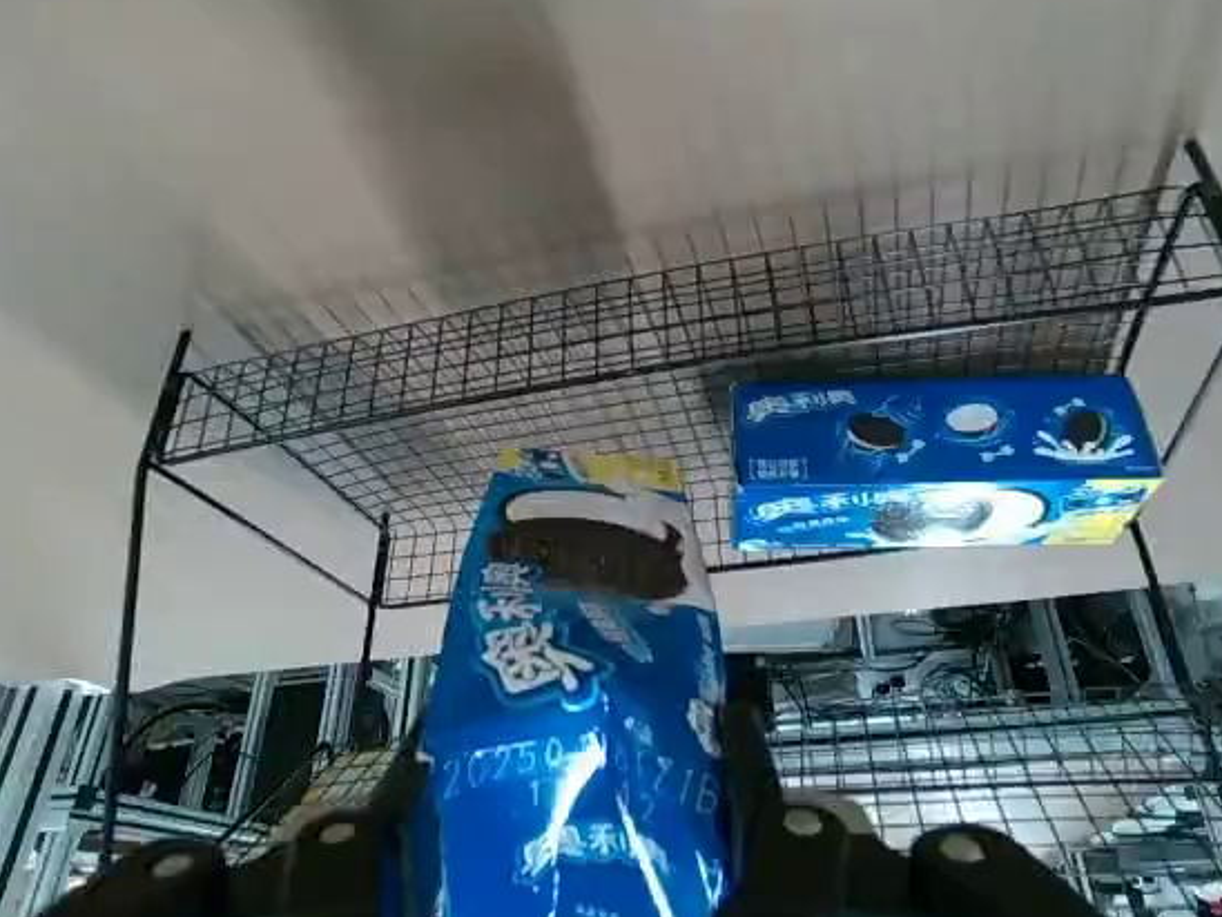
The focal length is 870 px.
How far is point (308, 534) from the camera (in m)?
0.530
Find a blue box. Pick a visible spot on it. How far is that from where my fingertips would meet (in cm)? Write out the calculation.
Where the fingertips would meet: at (595, 737), depth ≈ 15.6 cm
Blue box: at (942, 460), depth ≈ 35.4 cm
Ahead = object depth − fingertip depth = 35.4 − 15.6 = 19.8 cm
Right of the fingertips ≈ 13.1 cm
Down from the fingertips ≈ -4.4 cm
Straight-line distance = √(ahead² + right² + down²) = √(19.8² + 13.1² + (-4.4)²) = 24.1 cm
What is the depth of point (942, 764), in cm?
119.9
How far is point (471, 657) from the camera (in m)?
0.140
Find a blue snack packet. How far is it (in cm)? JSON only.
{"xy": [578, 724], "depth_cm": 12.8}
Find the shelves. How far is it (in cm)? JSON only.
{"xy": [683, 322], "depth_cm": 35.6}
